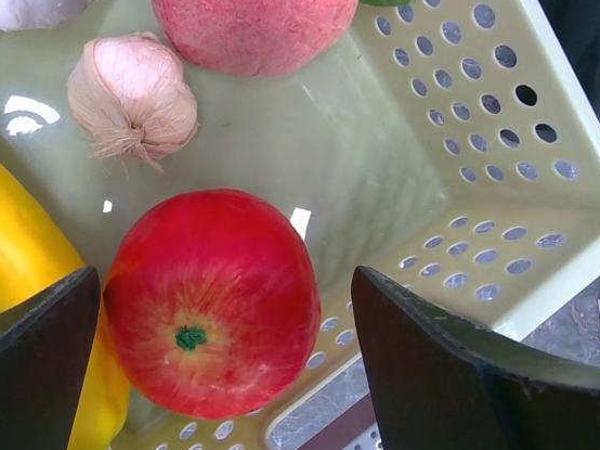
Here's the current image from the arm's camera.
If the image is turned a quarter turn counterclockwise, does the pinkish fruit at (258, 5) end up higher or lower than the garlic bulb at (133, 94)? higher
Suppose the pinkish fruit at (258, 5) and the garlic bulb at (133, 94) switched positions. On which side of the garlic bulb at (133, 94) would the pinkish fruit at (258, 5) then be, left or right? left
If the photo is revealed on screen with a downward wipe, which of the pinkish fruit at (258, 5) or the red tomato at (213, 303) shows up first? the pinkish fruit
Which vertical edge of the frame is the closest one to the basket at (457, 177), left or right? right
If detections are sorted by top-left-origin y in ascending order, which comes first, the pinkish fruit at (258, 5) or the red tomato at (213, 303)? the pinkish fruit
